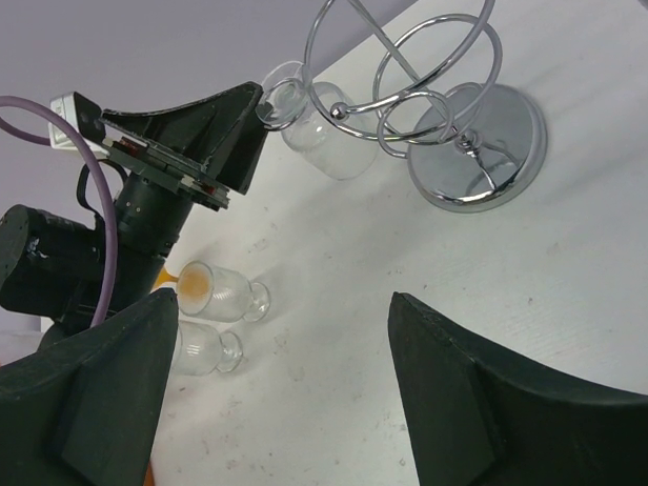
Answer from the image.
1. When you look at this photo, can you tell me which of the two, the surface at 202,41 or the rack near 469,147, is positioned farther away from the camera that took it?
the surface at 202,41
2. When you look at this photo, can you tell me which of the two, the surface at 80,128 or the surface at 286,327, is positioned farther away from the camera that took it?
the surface at 286,327
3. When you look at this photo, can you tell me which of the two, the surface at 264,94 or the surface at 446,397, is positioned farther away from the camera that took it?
the surface at 264,94
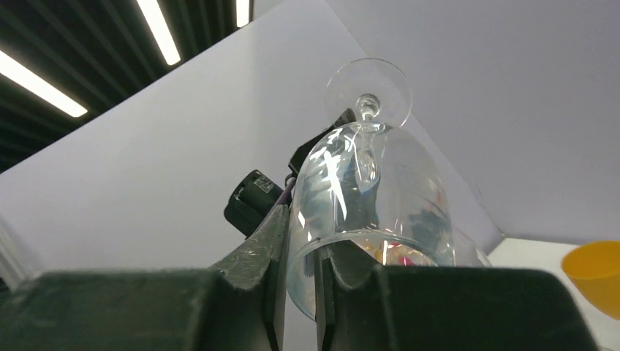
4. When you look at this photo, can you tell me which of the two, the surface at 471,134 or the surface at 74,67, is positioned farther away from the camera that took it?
the surface at 74,67
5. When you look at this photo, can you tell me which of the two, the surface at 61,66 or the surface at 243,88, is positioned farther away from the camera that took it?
the surface at 61,66
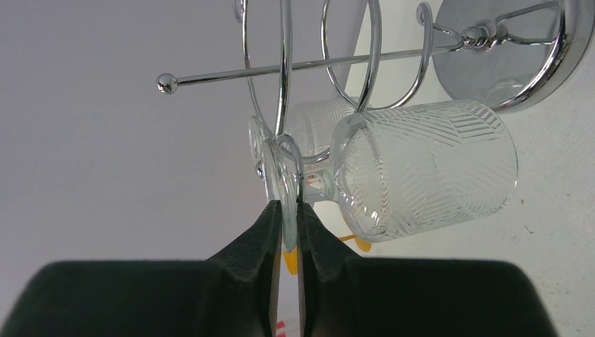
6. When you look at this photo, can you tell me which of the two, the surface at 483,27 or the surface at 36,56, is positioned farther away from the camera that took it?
the surface at 36,56
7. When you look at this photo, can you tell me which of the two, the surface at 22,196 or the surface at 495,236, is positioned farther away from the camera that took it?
the surface at 22,196
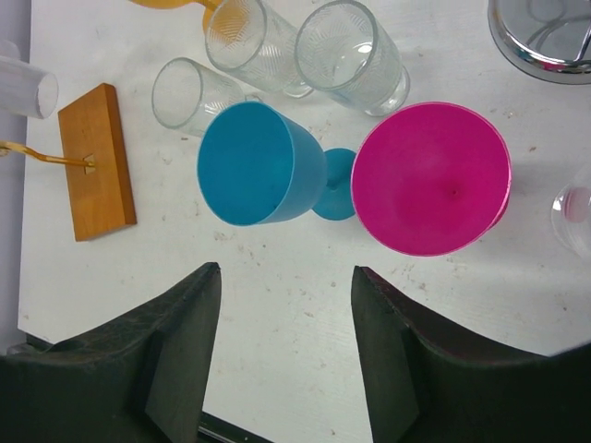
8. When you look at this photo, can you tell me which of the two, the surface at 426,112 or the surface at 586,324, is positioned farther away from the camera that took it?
the surface at 586,324
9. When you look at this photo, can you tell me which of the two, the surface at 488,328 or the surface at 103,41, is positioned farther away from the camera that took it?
the surface at 103,41
